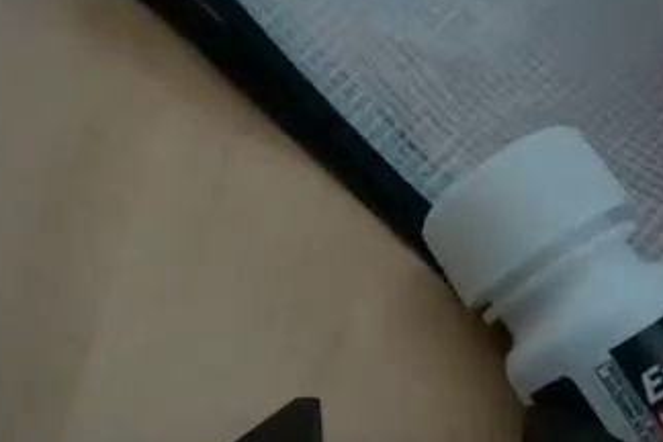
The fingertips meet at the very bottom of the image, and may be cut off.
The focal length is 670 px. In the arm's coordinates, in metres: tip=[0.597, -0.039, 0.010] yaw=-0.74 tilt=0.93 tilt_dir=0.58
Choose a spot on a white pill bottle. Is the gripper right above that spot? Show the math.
White pill bottle: pixel (621, 357)
Spot straight below the gripper: (428, 428)
Error right in the image ≈ 0.020 m
Error up in the image ≈ 0.005 m
Image right, in the arm's axes = (cos(yaw), sin(yaw)) = (cos(-0.74), sin(-0.74)) = (0.738, -0.674)
Image up, in the arm's axes = (-sin(yaw), cos(yaw)) = (0.674, 0.738)
Move = error right × image right + error up × image up = 0.020 × (0.738, -0.674) + 0.005 × (0.674, 0.738) = (0.018, -0.010) m
Target = tip + move = (0.597, -0.039) + (0.018, -0.010) = (0.615, -0.049) m
Length of the move = √(0.018² + (-0.010)²) = 0.021 m
Lined up (within 0.02 m)? 0.021 ≥ 0.02, so no
